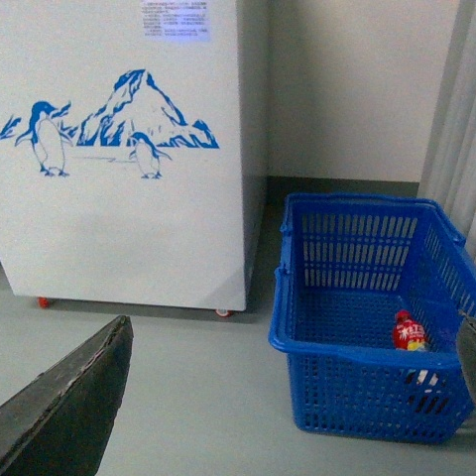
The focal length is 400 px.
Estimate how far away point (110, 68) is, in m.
0.598
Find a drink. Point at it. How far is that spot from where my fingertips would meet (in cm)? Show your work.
Where the fingertips would meet: pixel (290, 331), depth ≈ 10.0 cm
Drink: pixel (409, 332), depth ≈ 76.9 cm
Ahead = object depth − fingertip depth = 76.9 − 10.0 = 66.9 cm
Right of the fingertips ≈ 28.5 cm
Down from the fingertips ≈ 15.3 cm
Distance = √(ahead² + right² + down²) = √(66.9² + 28.5² + 15.3²) = 74.3 cm
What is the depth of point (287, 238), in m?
0.737
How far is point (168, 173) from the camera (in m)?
0.682
